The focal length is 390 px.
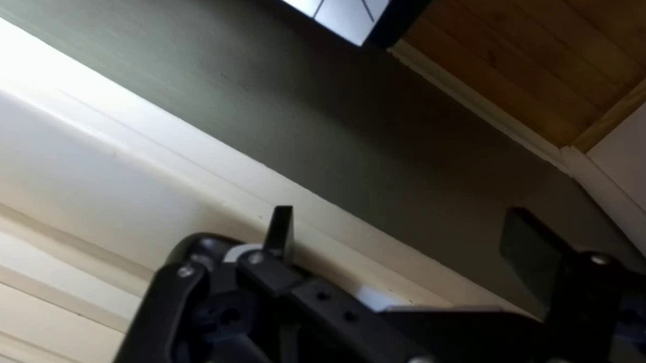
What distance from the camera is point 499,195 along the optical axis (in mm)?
557

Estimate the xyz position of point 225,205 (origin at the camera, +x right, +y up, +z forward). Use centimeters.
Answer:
(-4.1, -1.0, 16.4)

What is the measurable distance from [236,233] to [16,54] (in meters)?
0.117

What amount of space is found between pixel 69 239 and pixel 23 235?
0.67 inches

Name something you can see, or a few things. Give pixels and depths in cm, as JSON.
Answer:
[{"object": "cream-white windowsill", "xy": [137, 162], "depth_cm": 15.4}]

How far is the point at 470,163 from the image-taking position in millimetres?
591

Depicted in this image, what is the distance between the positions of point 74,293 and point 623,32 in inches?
45.80

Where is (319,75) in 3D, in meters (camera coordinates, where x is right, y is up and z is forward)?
(-0.005, 0.127, 0.467)

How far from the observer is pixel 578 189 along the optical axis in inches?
36.34

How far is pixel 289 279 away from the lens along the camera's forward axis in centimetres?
10.2

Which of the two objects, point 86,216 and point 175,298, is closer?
point 175,298

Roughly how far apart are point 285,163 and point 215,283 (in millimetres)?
190

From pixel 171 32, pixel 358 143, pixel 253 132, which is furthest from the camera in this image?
pixel 358 143

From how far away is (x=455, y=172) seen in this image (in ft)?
1.701

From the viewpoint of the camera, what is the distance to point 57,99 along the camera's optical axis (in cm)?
15.2

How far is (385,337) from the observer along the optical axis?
7.7cm

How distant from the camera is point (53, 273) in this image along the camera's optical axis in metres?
0.165

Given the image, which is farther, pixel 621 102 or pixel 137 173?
pixel 621 102
